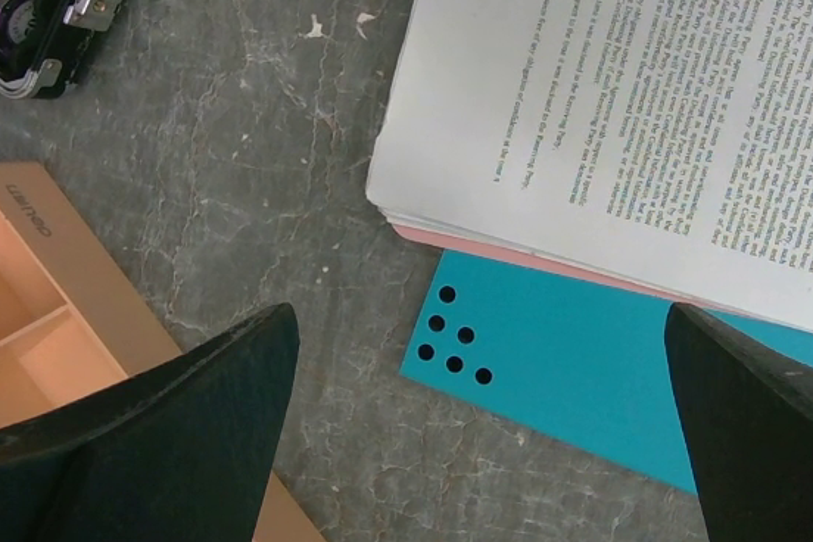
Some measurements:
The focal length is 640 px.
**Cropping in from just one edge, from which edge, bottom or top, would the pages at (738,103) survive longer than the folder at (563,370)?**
bottom

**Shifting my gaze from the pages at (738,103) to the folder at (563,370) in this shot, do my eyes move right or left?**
left

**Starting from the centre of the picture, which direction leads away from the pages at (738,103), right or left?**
left

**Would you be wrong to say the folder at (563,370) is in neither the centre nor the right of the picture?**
yes

